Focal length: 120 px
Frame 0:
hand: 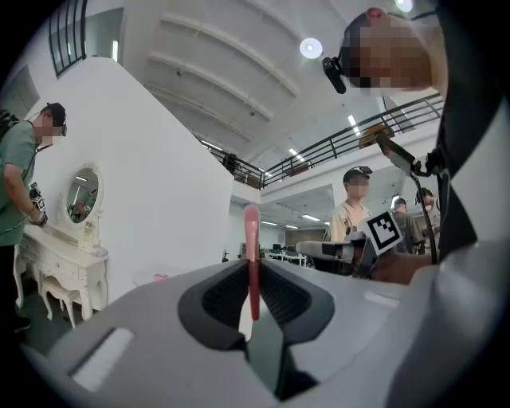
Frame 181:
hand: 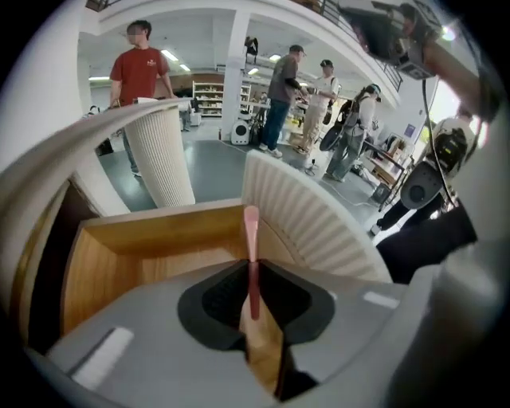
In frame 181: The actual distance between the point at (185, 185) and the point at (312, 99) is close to 2.37 m.
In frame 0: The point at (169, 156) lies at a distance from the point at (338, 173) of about 2.90 m.
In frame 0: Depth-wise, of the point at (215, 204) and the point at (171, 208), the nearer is the point at (171, 208).
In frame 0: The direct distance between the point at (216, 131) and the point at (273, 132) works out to 3.16 m.
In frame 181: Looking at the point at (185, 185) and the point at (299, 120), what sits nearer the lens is the point at (185, 185).
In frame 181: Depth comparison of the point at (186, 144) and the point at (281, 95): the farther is the point at (186, 144).
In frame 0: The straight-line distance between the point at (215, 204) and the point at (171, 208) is 0.54 m.
